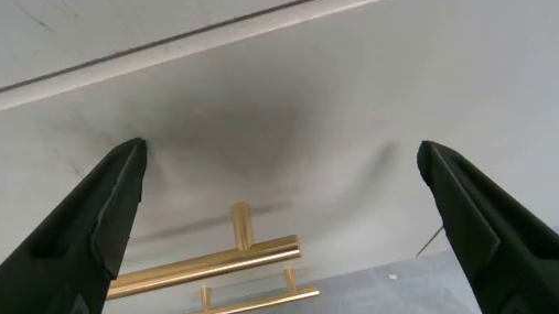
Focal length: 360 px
the surface at x=517, y=40–the surface at x=323, y=163 distance ... 95 mm
depth at the surface at x=323, y=163 ... 188 mm
the surface at x=63, y=157 depth (from camera) ... 140 mm
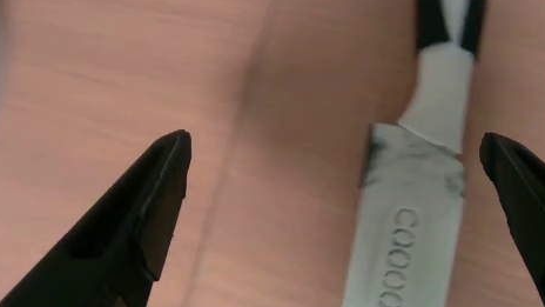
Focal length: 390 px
the surface at x=348, y=181–the surface at x=296, y=14 distance ... 98 mm
depth at the surface at x=327, y=185 ... 194 mm
the surface at x=296, y=14 depth (from camera) ... 214 mm
